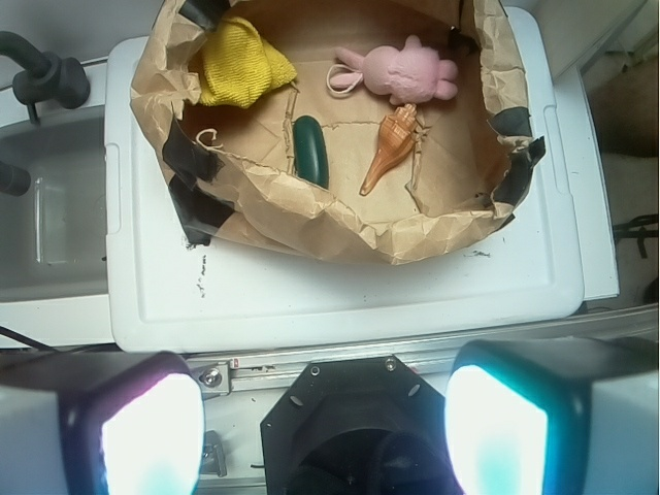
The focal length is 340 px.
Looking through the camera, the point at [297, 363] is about 0.310m away.
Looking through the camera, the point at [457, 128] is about 0.294m away.
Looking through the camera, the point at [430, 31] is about 0.295m away.
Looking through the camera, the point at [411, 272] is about 0.306m away.
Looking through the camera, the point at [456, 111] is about 0.293m away.
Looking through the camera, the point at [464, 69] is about 0.279m away.
